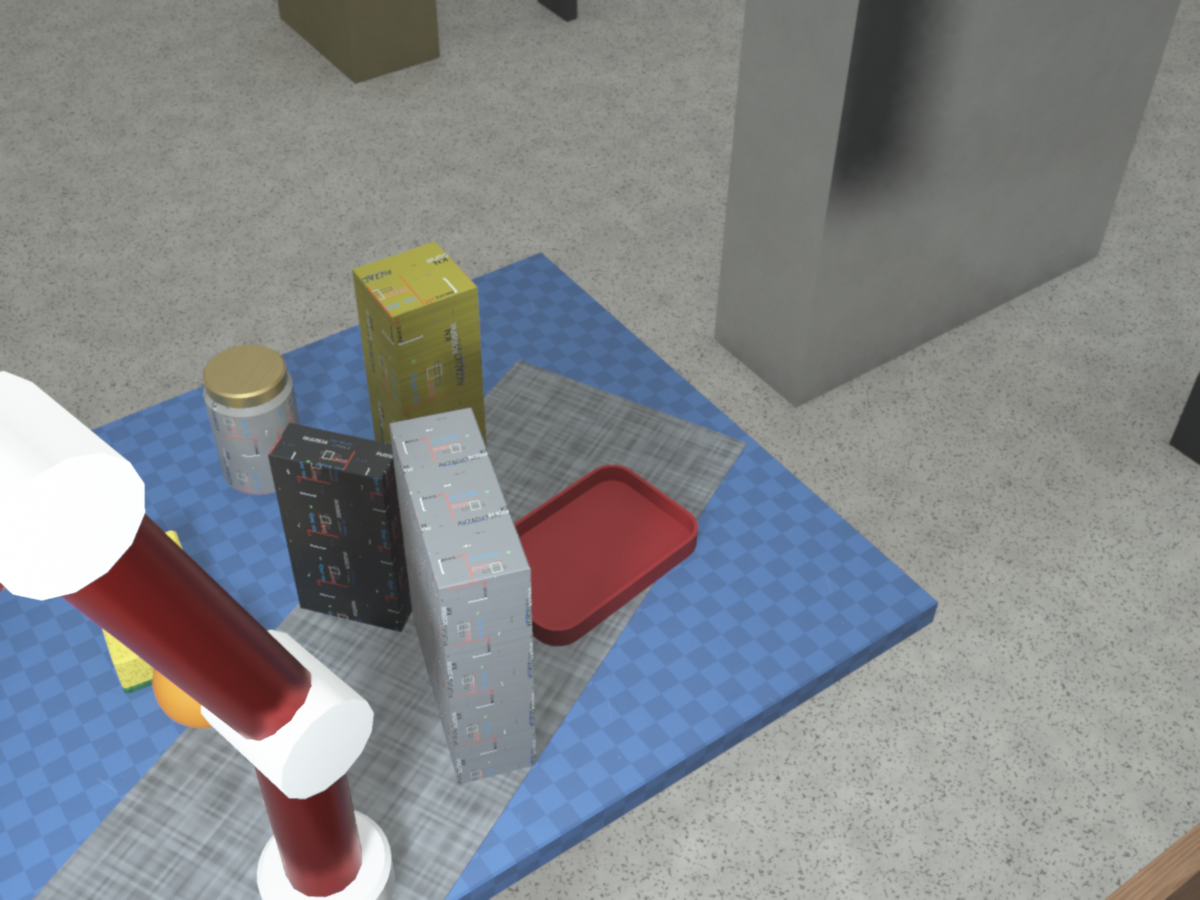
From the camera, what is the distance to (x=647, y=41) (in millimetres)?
3372

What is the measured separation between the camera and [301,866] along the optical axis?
0.841 m

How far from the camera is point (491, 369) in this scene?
1.296m

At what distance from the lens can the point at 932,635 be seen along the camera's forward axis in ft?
6.706

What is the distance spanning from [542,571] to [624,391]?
23.7cm

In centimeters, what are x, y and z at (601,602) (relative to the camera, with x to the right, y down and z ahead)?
(0.1, 11.9, 106.5)

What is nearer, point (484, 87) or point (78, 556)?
point (78, 556)

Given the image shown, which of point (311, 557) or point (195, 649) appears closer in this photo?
point (195, 649)

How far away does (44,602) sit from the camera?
1083mm

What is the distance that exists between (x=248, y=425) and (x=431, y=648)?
276 mm

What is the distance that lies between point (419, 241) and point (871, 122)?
1.041 metres

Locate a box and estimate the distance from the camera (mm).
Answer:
(342, 525), 994 mm

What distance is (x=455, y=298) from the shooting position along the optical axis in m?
1.053

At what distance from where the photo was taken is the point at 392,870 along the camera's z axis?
89.8cm

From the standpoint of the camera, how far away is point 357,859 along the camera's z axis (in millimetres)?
872

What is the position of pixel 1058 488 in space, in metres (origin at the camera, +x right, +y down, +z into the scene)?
(0.762, 0.064, 2.272)

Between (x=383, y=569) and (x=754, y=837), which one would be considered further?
(x=754, y=837)

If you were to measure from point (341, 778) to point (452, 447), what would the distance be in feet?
0.742
